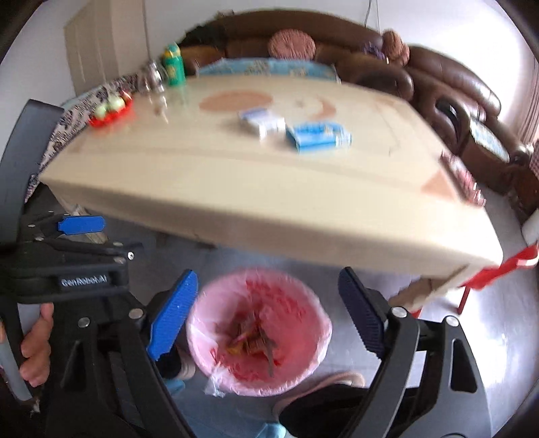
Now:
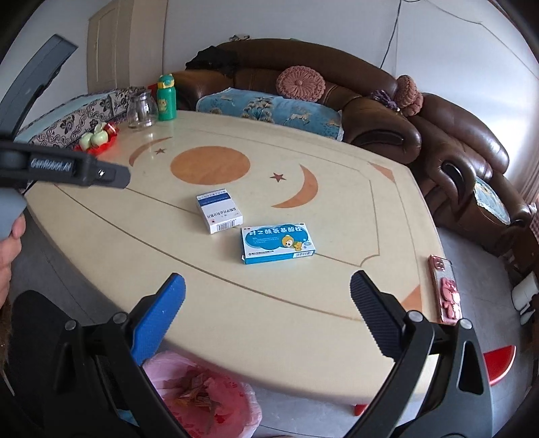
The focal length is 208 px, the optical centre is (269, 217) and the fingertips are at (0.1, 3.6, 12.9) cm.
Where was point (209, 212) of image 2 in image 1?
[256, 119]
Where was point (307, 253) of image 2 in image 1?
[346, 141]
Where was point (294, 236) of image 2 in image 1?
[332, 128]
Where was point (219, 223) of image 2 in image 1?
[267, 126]
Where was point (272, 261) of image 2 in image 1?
[320, 150]
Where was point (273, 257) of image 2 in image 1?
[320, 145]
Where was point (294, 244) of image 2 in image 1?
[334, 133]
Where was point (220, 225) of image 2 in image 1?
[268, 128]
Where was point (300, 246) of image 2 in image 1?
[339, 134]
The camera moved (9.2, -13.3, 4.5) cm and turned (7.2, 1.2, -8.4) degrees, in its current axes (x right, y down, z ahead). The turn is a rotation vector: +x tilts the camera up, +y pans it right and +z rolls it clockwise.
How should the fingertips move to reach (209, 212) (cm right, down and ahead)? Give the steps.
In image 1: (256, 119)
Lens distortion: too large to triangulate
Estimated depth: about 35.0 cm
Right of the camera: about -10.4 cm
Down from the camera: about -0.8 cm
From the fingertips = (right, down, depth) - fingertips = (-10.4, -0.8, 35.0) - (0.1, 3.6, 12.9) = (-10.5, -4.4, 22.1) cm
Between the fingers? no
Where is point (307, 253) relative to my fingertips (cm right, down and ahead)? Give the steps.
In image 1: (346, 141)
Lens distortion: too large to triangulate
Estimated depth: about 32.2 cm
Right of the camera: about 6.0 cm
Down from the camera: about 5.8 cm
From the fingertips = (right, down, depth) - fingertips = (6.0, 5.8, 32.2) - (0.1, 3.6, 12.9) = (5.9, 2.2, 19.3) cm
Between the fingers? no
